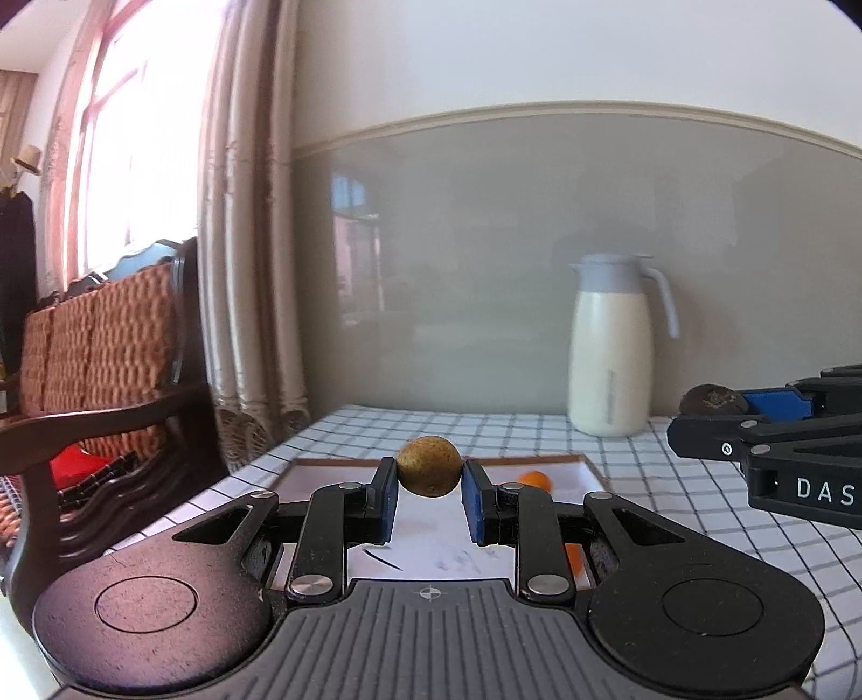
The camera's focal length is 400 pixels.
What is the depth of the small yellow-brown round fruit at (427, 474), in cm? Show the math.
Real span ~ 2.3 cm
Opposite edges: (425, 496), (431, 435)
Span in the image = sqrt((431 - 425)**2 + (496 - 435)**2) = 61 px
Depth = focal length * real span / span in the image = 400 * 2.3 / 61 = 15.1 cm
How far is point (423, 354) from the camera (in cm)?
76.4
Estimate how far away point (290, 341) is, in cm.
76.7
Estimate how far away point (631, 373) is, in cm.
54.1
